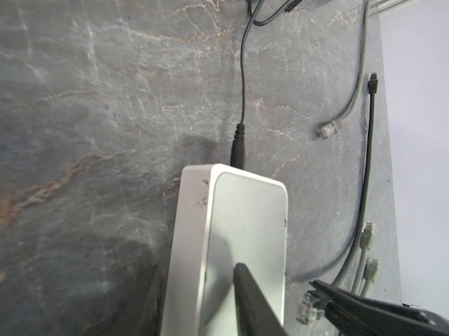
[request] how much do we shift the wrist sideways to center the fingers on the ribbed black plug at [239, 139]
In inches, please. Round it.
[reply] 1 in to the right
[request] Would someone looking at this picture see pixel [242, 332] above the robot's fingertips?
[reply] no
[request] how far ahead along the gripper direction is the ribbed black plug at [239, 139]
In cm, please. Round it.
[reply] 6 cm
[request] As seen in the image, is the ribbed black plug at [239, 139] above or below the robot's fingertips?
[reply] above
